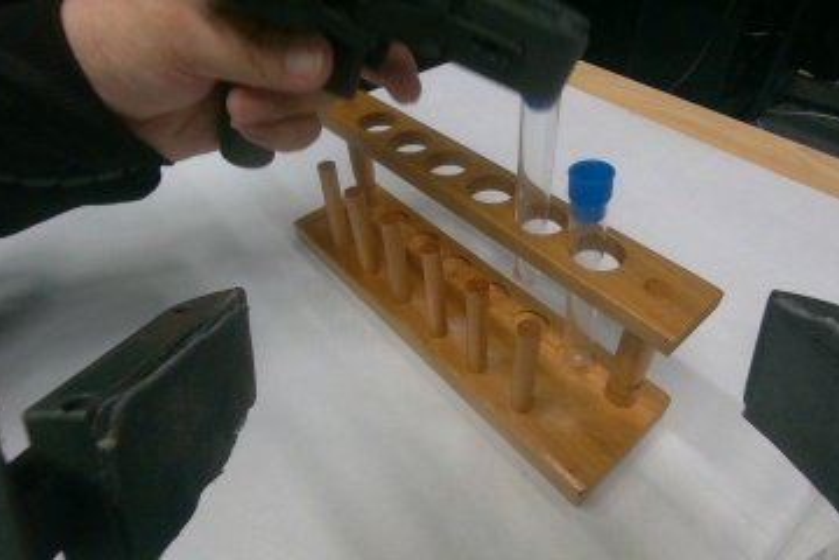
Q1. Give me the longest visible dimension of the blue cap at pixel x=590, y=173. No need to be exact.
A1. Approx. 22 mm.

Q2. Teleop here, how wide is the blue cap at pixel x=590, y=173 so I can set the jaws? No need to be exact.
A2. Approx. 14 mm.

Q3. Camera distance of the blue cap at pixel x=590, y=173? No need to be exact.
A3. Approx. 180 mm.

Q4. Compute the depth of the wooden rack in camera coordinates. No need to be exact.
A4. Approx. 229 mm.

